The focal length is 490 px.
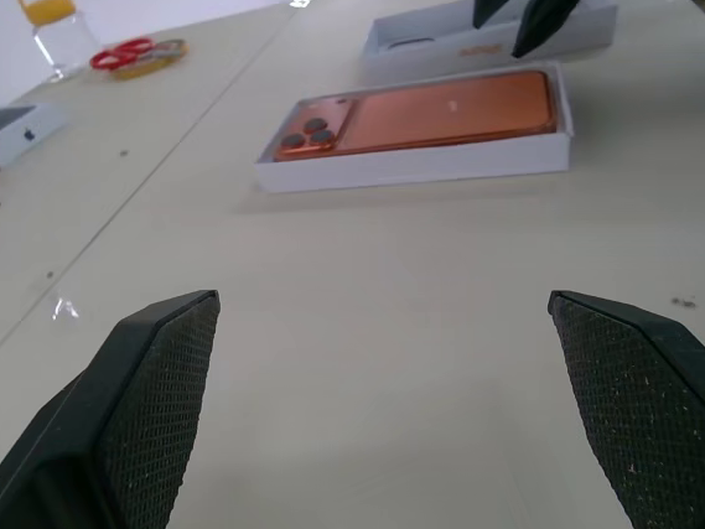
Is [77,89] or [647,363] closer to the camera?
[647,363]

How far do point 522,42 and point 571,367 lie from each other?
27.3 cm

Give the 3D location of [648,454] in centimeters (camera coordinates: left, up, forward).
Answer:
(-4.3, -2.8, 7.2)

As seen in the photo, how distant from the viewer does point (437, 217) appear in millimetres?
240

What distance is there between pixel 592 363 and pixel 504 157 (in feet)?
0.59

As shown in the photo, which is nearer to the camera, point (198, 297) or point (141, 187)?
point (198, 297)

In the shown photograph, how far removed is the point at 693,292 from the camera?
0.568ft

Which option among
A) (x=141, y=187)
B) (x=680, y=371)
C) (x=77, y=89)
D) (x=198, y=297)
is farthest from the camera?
(x=77, y=89)

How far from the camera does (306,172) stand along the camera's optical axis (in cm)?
28.2

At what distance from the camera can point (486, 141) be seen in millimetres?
247

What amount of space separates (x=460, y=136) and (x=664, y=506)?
0.695ft

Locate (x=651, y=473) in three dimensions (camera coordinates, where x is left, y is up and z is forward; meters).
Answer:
(-0.043, -0.030, 0.072)

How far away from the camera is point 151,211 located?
0.32 metres

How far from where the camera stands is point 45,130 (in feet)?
1.64

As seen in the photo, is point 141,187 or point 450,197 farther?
point 141,187

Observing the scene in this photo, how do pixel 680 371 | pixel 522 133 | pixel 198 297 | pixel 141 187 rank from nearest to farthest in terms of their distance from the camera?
1. pixel 680 371
2. pixel 198 297
3. pixel 522 133
4. pixel 141 187

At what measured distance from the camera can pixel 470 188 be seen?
25.2cm

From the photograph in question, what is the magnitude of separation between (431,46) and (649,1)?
6.70 inches

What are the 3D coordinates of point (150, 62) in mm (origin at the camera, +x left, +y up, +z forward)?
(251, 252, 599)

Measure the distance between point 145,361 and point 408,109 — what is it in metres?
0.26

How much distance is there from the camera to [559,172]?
9.58 inches

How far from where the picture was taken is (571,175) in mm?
239

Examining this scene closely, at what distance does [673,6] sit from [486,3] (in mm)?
141
